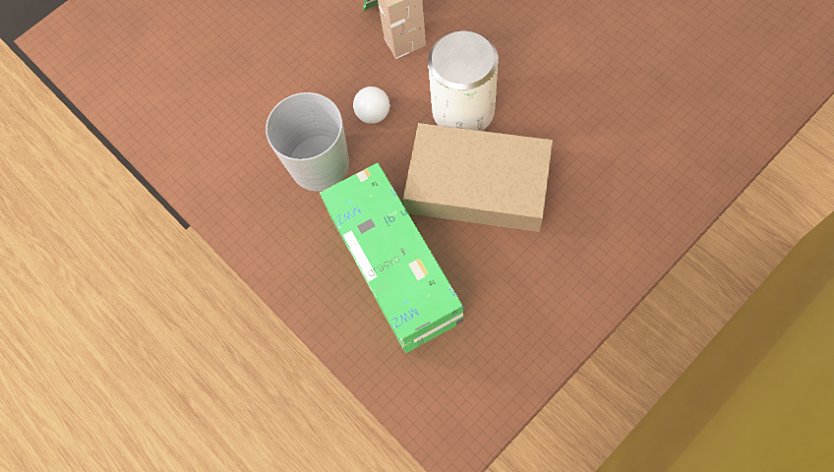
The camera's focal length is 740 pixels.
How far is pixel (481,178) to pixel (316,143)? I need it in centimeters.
around 21 cm
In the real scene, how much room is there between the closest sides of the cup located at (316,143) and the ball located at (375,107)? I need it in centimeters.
around 3 cm
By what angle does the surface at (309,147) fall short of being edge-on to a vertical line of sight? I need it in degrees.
around 90°
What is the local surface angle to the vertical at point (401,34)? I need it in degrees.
around 0°
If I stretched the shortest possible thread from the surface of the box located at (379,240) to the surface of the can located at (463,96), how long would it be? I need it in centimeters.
around 10 cm
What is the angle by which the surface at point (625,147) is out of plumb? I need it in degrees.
around 90°
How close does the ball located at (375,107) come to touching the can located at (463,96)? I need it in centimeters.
around 5 cm
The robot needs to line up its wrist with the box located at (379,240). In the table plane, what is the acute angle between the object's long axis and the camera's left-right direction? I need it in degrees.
around 61°
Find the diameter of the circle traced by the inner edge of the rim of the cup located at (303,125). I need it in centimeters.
around 8 cm
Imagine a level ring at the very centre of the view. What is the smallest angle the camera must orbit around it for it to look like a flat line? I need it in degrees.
around 69°
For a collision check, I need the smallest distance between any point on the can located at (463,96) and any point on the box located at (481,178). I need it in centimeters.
around 1 cm
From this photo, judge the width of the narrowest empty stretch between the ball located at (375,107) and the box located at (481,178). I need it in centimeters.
around 5 cm
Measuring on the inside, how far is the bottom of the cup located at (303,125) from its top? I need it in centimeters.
around 8 cm
